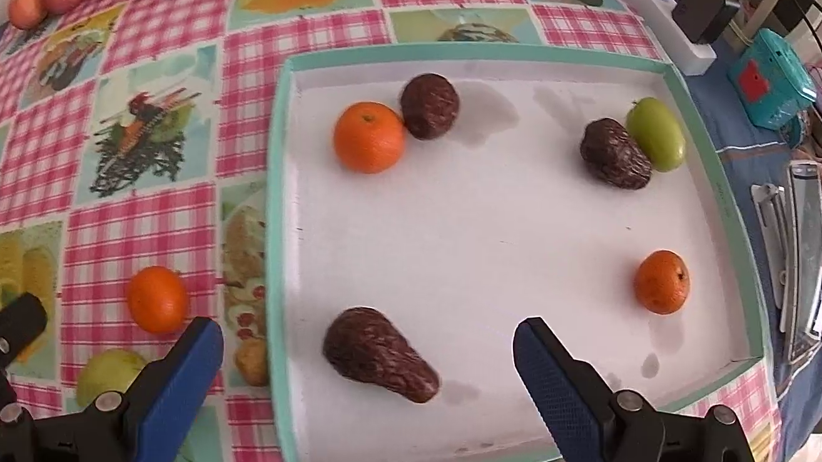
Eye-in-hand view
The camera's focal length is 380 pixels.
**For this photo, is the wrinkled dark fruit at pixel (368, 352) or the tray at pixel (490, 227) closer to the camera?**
the wrinkled dark fruit

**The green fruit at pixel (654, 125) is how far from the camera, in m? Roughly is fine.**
0.18 m

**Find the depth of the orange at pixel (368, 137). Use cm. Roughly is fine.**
18 cm

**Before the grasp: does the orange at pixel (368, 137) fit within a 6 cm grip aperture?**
yes

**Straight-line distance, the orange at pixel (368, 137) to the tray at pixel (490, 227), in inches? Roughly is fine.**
3 in

